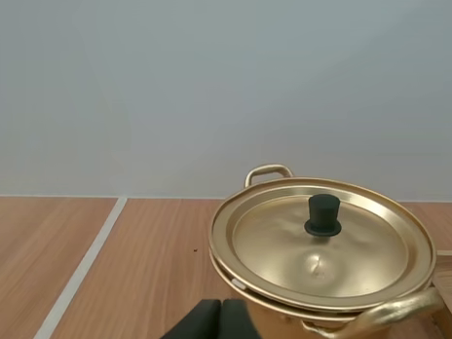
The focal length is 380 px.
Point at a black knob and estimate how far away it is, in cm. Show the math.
Pixel: (322, 213)
Opposite edges: (322, 194), (322, 237)
Size in the image = 237 − 194 = 43 px
Physical size ≈ 3.2 cm
Depth = focal length × physical size ÷ size in the image = 380 × 3.2 ÷ 43 = 28.3 cm
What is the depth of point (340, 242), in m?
0.28
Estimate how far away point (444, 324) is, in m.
0.30
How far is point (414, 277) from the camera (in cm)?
25.2
